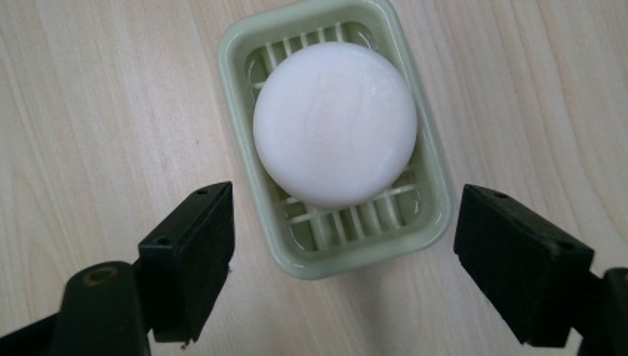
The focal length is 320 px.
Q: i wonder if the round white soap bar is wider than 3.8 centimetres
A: Yes
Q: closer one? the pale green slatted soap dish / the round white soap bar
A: round white soap bar
